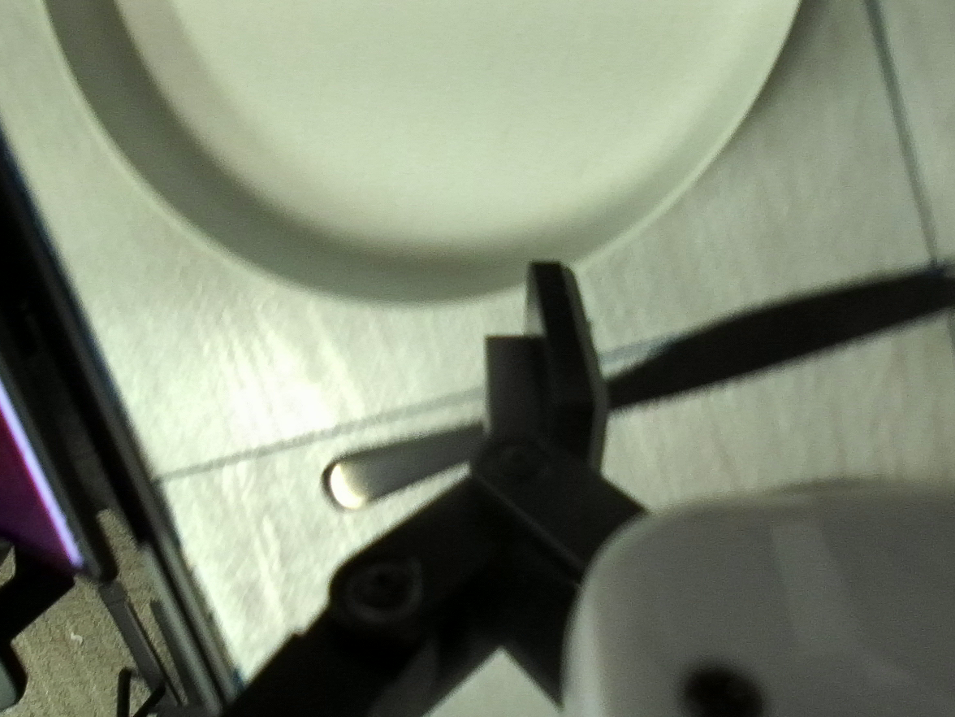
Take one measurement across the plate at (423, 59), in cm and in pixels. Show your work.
Real size: about 22.7 cm
Edge pixels: (79, 82), (762, 82)
Size in pixels = 762 - 79 = 683 px
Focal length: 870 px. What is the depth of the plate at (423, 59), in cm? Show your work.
Distance = focal length * real size / size in pixels = 870 * 22.7 / 683 = 28.9 cm
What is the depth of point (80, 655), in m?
1.72
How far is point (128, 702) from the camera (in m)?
1.69
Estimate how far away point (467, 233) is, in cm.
30.2
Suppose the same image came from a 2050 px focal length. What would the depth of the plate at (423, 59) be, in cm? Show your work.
Distance = focal length * real size / size in pixels = 2050 * 22.7 / 683 = 68.1 cm
